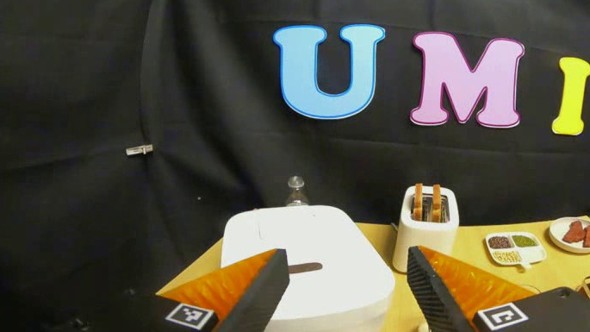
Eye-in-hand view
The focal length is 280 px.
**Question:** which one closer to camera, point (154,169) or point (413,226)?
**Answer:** point (413,226)

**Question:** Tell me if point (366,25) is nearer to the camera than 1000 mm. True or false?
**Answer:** true

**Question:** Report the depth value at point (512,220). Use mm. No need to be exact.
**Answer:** 695 mm

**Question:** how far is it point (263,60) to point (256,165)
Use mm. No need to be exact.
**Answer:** 365 mm

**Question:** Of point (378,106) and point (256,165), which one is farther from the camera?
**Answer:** point (256,165)

